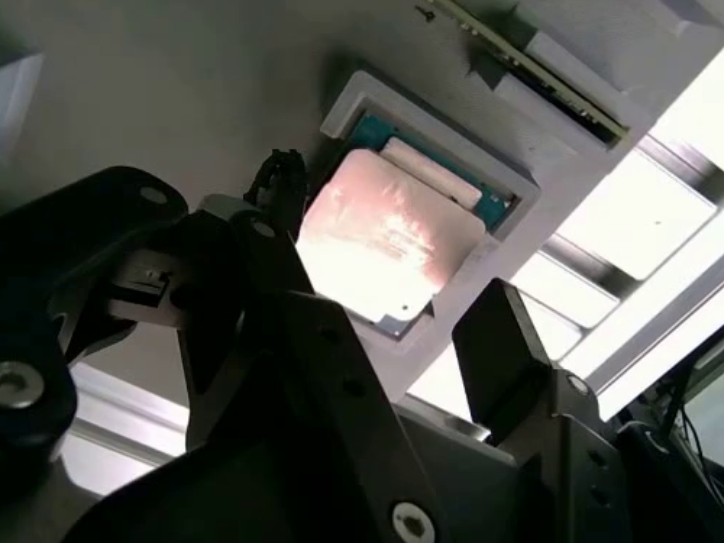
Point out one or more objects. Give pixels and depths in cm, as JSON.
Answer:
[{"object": "cpu", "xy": [384, 238], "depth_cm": 15.3}]

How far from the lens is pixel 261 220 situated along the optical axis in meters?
0.119

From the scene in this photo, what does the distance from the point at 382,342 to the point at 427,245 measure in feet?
0.120

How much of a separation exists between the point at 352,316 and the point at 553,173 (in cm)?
6.9

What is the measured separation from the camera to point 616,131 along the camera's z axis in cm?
12.6

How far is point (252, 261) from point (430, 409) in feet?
0.447

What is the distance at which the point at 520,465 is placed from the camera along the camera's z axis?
0.103m

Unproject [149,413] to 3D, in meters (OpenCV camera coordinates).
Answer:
(-0.081, 0.055, 0.217)

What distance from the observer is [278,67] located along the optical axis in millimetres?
145

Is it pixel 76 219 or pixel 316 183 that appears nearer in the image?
pixel 76 219

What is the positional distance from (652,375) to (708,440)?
4.102 feet

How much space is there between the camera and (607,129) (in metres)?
0.130

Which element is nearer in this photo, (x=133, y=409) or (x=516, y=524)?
(x=516, y=524)

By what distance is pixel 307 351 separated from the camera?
84 millimetres

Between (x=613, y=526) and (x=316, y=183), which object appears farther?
(x=316, y=183)

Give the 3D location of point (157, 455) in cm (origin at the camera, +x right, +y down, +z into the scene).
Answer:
(-8.4, 7.5, 23.1)

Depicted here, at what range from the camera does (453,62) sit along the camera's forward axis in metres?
0.144

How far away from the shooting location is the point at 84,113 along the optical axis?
150 millimetres
